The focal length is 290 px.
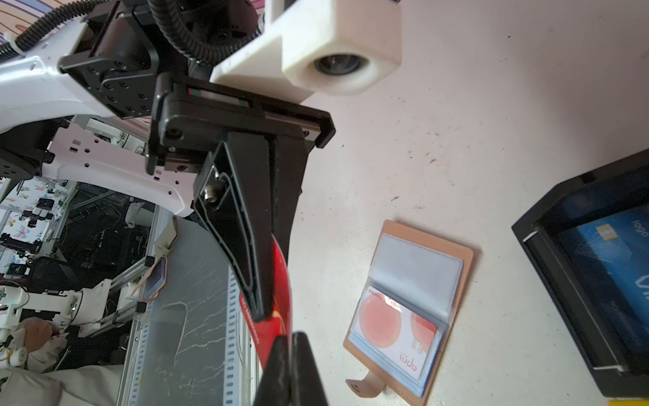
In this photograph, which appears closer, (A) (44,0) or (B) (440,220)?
(B) (440,220)

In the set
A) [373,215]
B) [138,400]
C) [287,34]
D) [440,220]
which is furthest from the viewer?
[138,400]

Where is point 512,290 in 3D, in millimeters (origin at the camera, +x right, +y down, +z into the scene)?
(172, 74, 298)

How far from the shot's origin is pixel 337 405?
0.368m

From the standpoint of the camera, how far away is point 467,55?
398mm

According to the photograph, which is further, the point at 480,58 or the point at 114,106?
the point at 480,58

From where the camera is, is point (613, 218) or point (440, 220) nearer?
point (613, 218)

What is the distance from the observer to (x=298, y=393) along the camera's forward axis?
70mm

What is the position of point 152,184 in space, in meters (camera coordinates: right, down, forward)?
(-0.250, -0.025, 0.394)

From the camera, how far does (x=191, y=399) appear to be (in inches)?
20.75

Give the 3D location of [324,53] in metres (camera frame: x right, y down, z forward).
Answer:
(-0.001, -0.043, 0.087)

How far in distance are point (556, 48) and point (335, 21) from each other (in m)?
0.369

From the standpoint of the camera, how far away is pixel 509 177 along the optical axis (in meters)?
0.327

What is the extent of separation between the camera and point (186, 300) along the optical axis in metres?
0.644

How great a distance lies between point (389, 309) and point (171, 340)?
0.527 meters

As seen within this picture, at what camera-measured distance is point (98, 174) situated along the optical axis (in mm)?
351

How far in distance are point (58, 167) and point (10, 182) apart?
0.186 feet

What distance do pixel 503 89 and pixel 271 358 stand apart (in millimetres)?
389

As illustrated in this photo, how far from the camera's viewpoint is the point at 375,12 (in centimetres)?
8.8

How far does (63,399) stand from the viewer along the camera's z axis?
770 mm

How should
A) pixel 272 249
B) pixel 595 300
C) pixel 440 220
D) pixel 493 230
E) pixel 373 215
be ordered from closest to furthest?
pixel 272 249, pixel 595 300, pixel 493 230, pixel 440 220, pixel 373 215

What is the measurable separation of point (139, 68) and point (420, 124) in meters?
0.344

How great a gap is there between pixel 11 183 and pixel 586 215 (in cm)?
58.0
